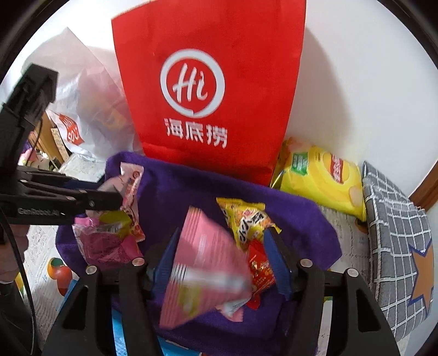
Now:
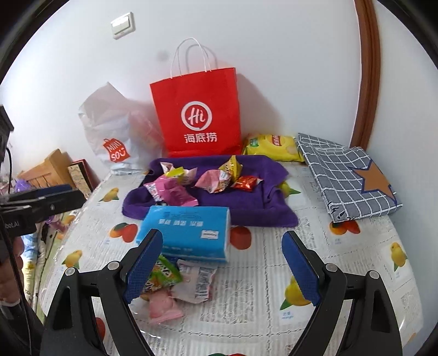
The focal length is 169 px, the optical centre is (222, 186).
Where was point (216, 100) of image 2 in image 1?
[242, 55]
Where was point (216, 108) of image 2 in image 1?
[240, 73]
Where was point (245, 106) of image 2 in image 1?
[301, 87]
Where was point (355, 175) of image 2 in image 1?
[412, 264]
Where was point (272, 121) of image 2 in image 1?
[336, 129]
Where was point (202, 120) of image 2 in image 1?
[201, 95]
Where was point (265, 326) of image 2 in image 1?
out of view
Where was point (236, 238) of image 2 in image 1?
out of view
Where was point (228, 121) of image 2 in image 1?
[262, 112]
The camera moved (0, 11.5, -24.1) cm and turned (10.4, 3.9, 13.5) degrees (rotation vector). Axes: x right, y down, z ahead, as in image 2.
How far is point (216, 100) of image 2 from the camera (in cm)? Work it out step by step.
In image 1: (242, 55)
Lens distortion: too large to triangulate
Depth ~ 38.0 cm
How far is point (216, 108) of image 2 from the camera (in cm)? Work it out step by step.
In image 1: (240, 73)
Lens distortion: too large to triangulate
Depth ~ 39.4 cm
